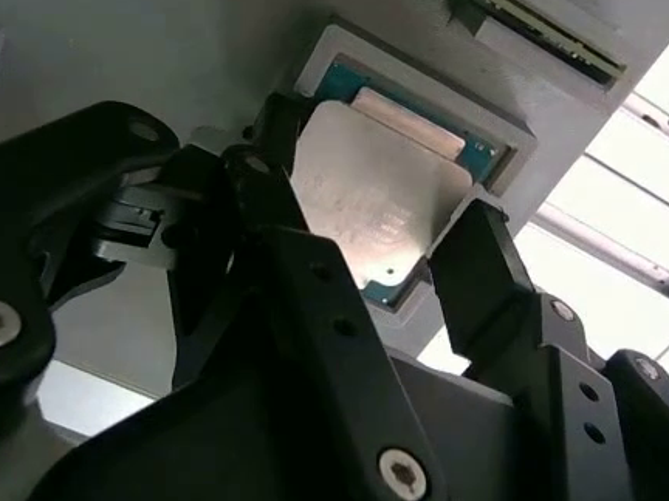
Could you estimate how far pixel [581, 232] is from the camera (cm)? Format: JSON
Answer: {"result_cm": 17.9}
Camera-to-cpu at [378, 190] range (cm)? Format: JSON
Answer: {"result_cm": 14.4}
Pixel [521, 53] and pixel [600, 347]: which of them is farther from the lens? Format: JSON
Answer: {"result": "pixel [600, 347]"}
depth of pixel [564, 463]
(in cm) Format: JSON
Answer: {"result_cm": 7.7}
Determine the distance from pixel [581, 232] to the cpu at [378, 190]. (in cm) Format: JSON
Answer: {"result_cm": 7.2}
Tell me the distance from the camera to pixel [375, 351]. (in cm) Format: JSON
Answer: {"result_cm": 7.9}
